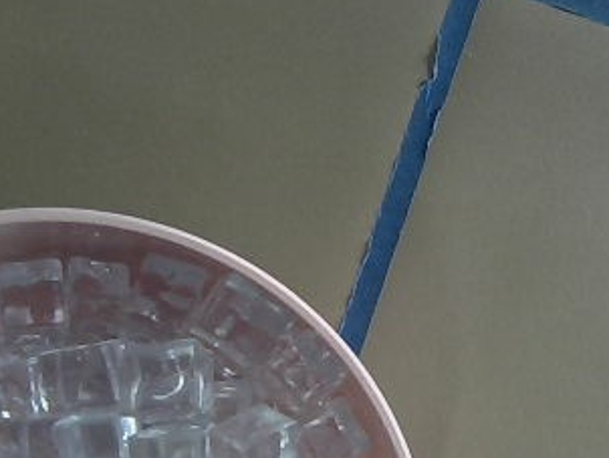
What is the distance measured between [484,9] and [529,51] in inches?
0.87

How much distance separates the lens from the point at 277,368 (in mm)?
287

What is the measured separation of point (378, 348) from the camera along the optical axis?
13.63 inches

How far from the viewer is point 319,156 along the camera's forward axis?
0.346 metres

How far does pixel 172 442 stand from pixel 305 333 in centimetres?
5.6

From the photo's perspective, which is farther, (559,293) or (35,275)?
(559,293)

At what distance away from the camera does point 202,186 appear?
1.148ft

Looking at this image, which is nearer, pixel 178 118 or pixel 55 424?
pixel 55 424

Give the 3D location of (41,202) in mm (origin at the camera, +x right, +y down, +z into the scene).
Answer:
(-95, -9, 355)

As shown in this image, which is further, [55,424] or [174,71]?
[174,71]

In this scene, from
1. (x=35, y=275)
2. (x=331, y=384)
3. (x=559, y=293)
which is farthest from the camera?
(x=559, y=293)

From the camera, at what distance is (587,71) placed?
1.105ft

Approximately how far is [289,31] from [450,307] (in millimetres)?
116

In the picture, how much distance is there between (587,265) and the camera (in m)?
0.339

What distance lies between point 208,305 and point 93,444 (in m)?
0.056

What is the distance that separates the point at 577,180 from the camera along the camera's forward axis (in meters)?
0.338

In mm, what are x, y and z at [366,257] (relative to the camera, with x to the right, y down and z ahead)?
(23, 10, 345)

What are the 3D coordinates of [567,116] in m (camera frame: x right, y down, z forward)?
(0.096, -0.042, 0.338)

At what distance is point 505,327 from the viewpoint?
13.47 inches

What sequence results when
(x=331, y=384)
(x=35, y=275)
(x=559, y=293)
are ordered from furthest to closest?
(x=559, y=293) → (x=35, y=275) → (x=331, y=384)

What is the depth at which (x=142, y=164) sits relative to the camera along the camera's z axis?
351mm

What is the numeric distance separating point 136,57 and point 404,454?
18.2 cm
